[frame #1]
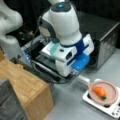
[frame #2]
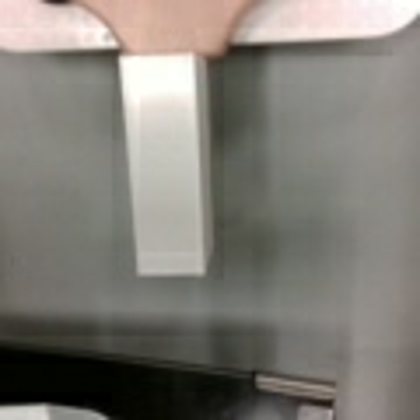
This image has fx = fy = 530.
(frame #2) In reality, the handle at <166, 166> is 2.0 cm wide.
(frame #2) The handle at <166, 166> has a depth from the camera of 14.3 cm.
